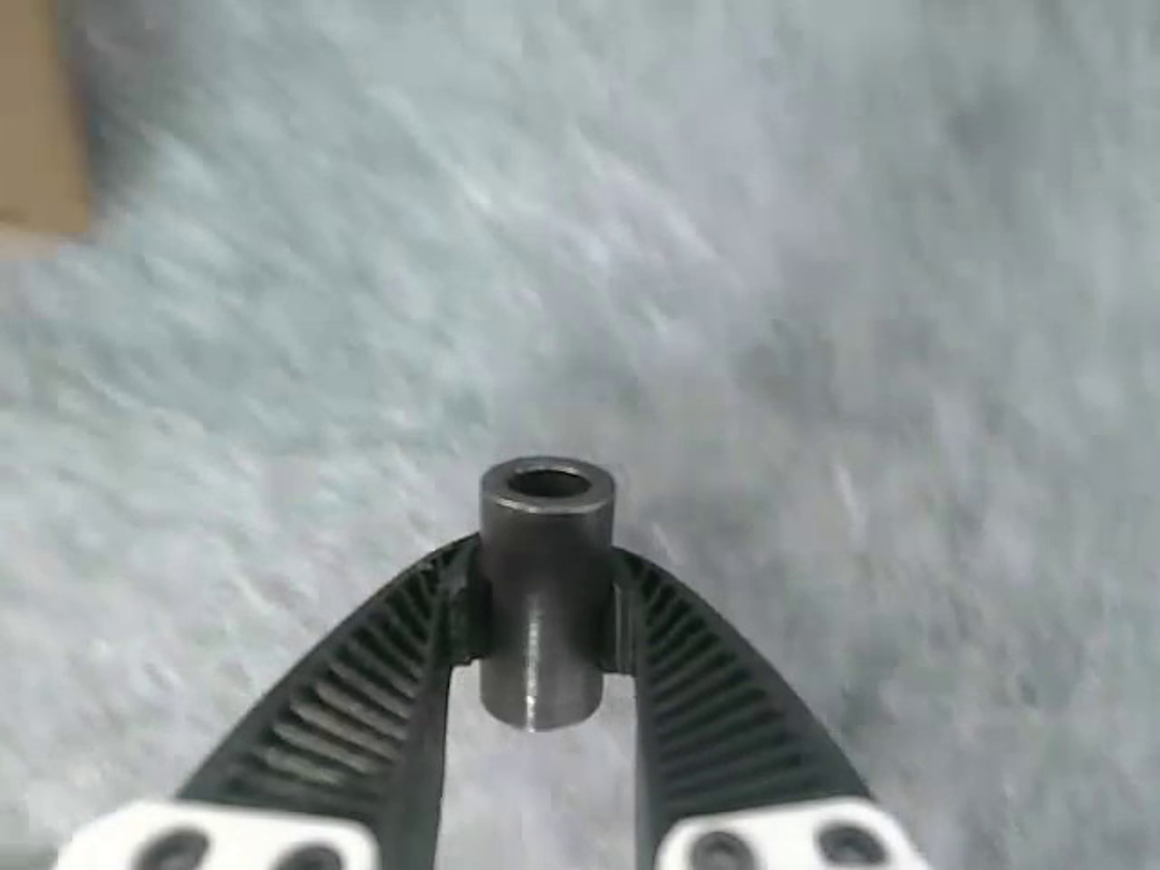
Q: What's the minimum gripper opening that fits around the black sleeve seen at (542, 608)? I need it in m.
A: 0.018m
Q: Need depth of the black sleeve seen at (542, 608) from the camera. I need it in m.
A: 0.113m
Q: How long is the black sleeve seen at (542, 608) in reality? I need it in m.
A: 0.039m
